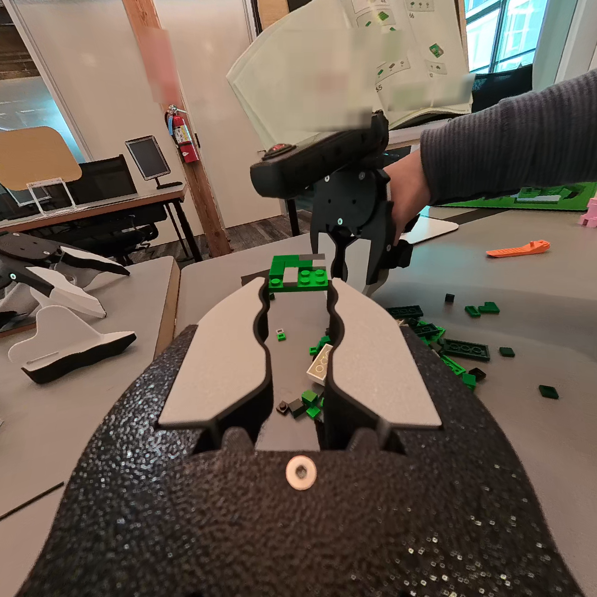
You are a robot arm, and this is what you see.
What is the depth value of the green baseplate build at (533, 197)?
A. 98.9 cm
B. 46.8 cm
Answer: B. 46.8 cm
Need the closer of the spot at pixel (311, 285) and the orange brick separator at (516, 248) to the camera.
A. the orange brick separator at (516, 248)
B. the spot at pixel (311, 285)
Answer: B. the spot at pixel (311, 285)
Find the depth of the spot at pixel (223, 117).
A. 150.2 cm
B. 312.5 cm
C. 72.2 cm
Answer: B. 312.5 cm
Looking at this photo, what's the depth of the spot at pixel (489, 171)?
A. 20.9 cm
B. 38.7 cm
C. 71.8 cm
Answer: A. 20.9 cm
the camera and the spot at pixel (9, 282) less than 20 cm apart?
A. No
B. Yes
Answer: A. No
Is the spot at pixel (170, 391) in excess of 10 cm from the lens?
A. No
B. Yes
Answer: A. No
